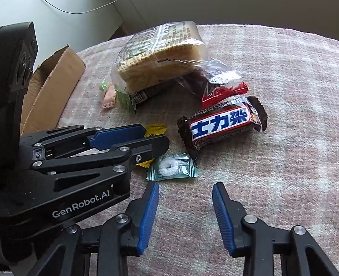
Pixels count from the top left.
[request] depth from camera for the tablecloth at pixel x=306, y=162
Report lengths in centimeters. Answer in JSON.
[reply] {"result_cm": 11.0}
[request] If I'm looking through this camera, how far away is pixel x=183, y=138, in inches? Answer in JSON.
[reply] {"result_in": 6.0}
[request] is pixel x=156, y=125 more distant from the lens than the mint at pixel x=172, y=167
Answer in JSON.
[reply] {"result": true}
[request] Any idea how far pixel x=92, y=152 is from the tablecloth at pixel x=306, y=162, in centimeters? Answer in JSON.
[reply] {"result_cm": 22.5}
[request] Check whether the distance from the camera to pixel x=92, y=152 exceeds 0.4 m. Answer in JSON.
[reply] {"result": false}
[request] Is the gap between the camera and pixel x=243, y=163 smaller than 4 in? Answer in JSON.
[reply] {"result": false}
